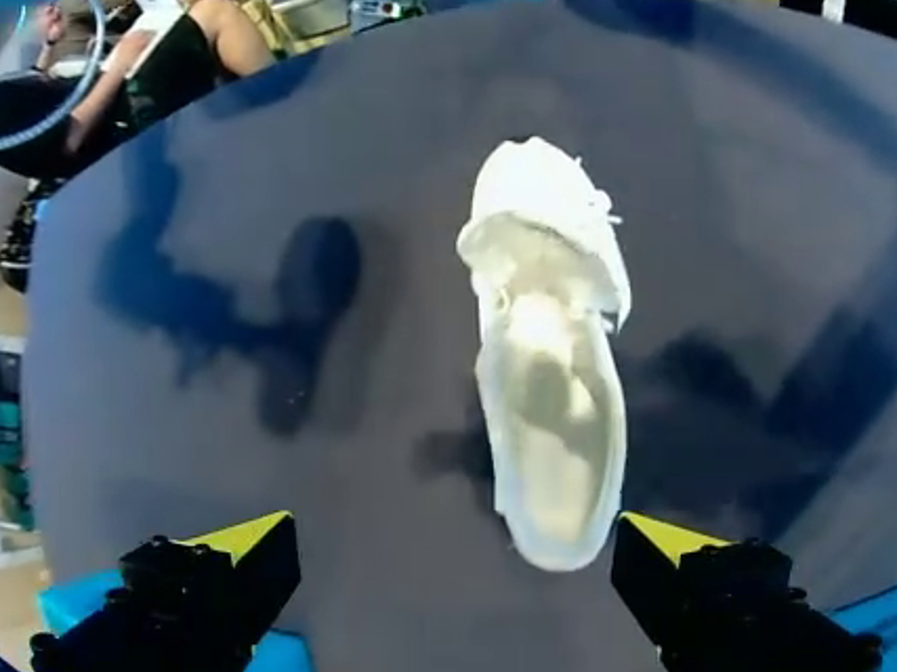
The estimated width of the white shoe at (538, 248) is 0.07 m.
From the look of it, the white shoe at (538, 248) is 0.22 m from the camera.
